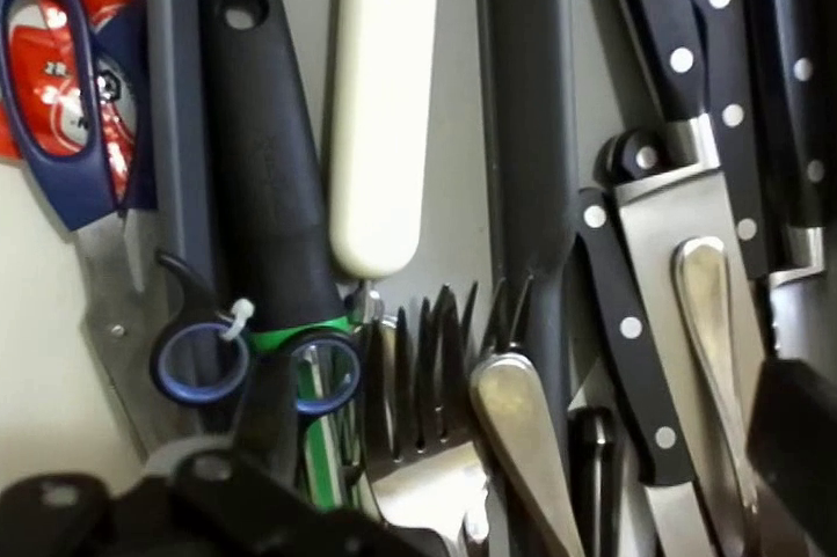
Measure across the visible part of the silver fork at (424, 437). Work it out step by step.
Actual size: about 3.8 cm
Opposite edges: (365, 449), (472, 429)
Apparent size = sqrt((472 - 365)^2 + (449 - 429)^2) = 109 px
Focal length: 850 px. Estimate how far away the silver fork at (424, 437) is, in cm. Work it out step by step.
Depth = focal length * actual size / apparent size = 850 * 3.8 / 109 = 29.6 cm
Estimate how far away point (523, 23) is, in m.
0.262
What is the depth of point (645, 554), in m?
0.302
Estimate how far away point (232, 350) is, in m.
0.238
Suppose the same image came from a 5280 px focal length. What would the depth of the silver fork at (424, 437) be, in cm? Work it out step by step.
Depth = focal length * actual size / apparent size = 5280 * 3.8 / 109 = 184.1 cm
